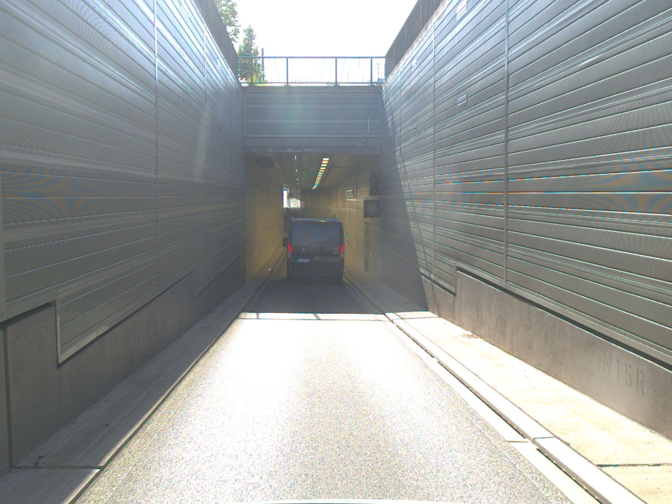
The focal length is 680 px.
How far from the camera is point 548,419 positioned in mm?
6044

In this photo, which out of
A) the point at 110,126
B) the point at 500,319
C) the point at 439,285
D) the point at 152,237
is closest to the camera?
the point at 110,126

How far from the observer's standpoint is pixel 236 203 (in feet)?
66.6

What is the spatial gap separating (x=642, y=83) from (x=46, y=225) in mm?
5030

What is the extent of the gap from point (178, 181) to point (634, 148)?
699cm

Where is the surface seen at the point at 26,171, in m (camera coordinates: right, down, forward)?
(-2.21, -0.55, 4.78)

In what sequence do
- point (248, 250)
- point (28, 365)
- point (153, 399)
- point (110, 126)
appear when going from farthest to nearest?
point (248, 250), point (110, 126), point (153, 399), point (28, 365)

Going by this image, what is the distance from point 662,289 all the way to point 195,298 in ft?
28.3

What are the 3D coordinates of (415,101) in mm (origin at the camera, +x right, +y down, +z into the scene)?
(1984, -3602, 17109)

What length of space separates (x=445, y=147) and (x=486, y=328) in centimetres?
416

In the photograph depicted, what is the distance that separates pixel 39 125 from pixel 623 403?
5458 millimetres

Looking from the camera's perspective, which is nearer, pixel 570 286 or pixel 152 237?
pixel 570 286

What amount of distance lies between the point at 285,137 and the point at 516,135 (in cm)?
1573

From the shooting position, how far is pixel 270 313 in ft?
47.2

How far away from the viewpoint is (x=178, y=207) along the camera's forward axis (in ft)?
35.2

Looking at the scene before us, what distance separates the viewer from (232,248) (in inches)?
757

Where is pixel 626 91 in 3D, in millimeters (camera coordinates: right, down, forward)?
(2595, -1364, 6127)

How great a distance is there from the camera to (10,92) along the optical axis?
4482 millimetres

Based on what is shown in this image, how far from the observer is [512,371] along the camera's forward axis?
814cm

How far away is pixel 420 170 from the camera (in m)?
16.4

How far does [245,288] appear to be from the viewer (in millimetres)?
20400

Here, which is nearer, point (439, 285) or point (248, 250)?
point (439, 285)

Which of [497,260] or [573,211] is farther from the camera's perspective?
[497,260]
